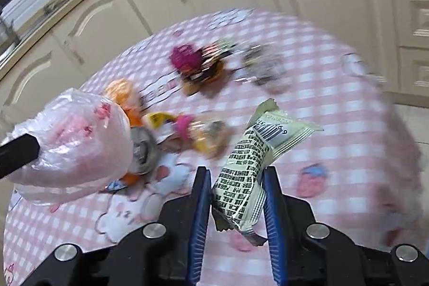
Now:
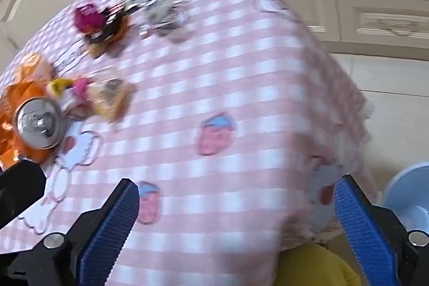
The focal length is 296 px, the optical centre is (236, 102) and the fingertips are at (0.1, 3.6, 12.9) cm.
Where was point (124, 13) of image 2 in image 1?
[219, 57]
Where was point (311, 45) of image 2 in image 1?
[389, 108]
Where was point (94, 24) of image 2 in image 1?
[192, 65]
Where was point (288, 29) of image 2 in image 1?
[373, 94]
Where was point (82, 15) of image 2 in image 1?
[181, 54]
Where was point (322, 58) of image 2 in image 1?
[396, 119]
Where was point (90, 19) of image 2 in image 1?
[189, 60]
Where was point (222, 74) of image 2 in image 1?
[316, 128]
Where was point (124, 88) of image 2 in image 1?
[225, 130]
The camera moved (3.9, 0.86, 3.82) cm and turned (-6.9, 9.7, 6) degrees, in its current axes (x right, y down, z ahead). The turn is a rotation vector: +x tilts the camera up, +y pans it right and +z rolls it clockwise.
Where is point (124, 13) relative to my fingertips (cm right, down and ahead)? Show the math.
Same point in image 1: (219, 57)
Lens distortion: too large to triangulate
Depth ≈ 29.8 cm
Right of the camera ≈ -12.4 cm
Down from the camera ≈ -9.7 cm
Offset = (right, down, depth) - fingertips = (-12.4, -9.7, 29.8) - (0.1, 3.6, 12.9) = (-12.5, -13.3, 16.9) cm
Is that point where the fingertips would close? no
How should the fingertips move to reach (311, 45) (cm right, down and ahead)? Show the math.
Same point in image 1: (389, 108)
Lens distortion: too large to triangulate
Depth ≈ 24.9 cm
Right of the camera ≈ 6.5 cm
Down from the camera ≈ -5.0 cm
Offset = (right, down, depth) - fingertips = (6.5, -5.0, 24.9) - (0.1, 3.6, 12.9) = (6.4, -8.6, 12.0) cm
Is that point where the fingertips would close? no
